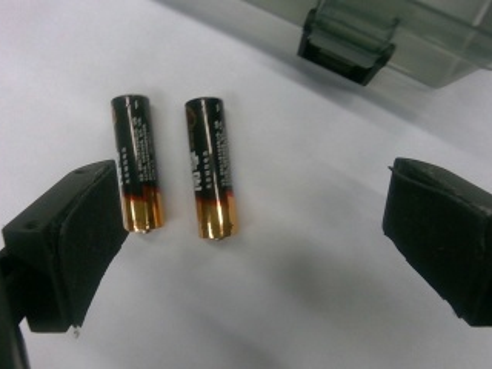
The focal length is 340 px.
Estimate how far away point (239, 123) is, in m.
0.127
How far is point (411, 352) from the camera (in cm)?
12.1
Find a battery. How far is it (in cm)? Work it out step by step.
Pixel: (205, 111)
Edge pixels: (203, 97), (219, 239)
Size in the image = sqrt((219 - 203)**2 + (239 - 97)**2) = 143 px
Actual size ~ 5.0 cm
Depth = focal length * actual size / size in the image = 340 * 5.0 / 143 = 11.9 cm
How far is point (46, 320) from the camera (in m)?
0.068
